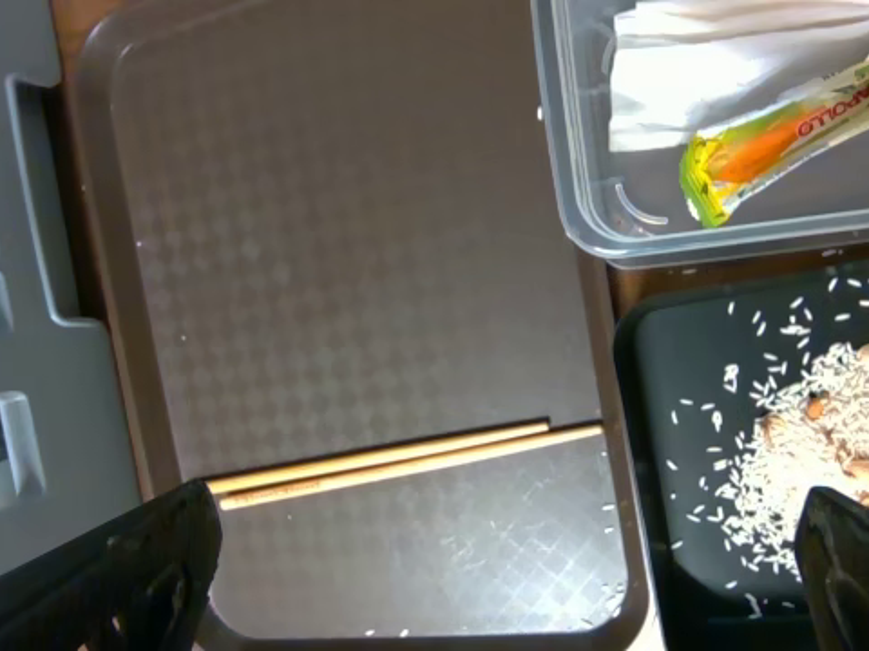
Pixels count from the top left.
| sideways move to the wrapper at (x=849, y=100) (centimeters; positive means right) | +14 |
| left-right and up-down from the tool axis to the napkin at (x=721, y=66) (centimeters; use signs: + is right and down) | (+10, -7) |
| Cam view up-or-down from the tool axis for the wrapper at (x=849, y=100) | up |
